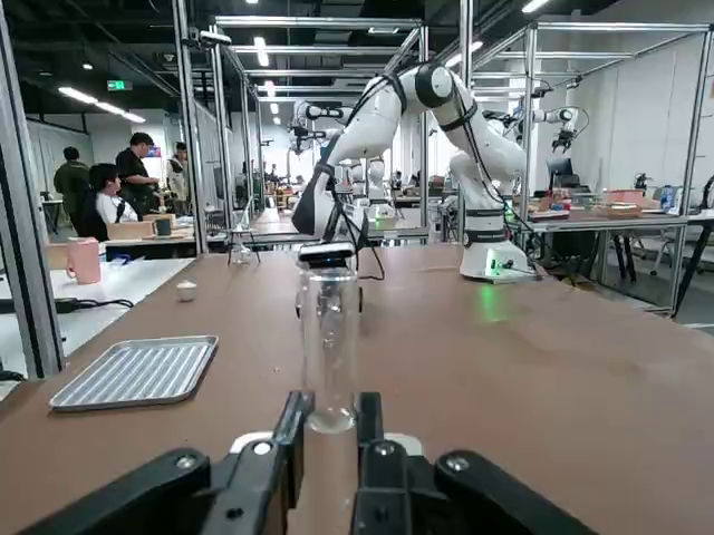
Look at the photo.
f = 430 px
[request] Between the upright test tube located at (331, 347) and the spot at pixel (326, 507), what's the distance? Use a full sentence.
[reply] The distance of the upright test tube located at (331, 347) from the spot at pixel (326, 507) is about 13.2 inches.
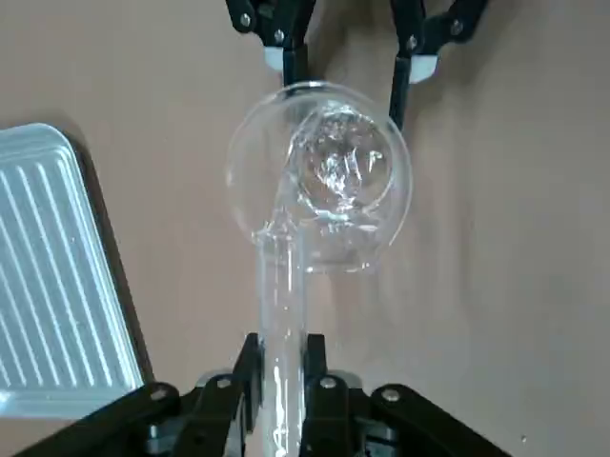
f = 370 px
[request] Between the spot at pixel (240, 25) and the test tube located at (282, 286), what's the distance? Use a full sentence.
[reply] The distance of the spot at pixel (240, 25) from the test tube located at (282, 286) is about 5.0 inches.
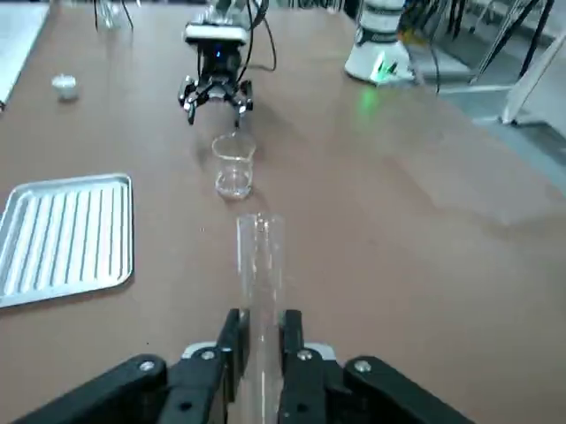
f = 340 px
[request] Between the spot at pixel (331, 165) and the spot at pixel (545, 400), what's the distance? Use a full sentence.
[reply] The distance of the spot at pixel (331, 165) from the spot at pixel (545, 400) is about 20.9 inches.
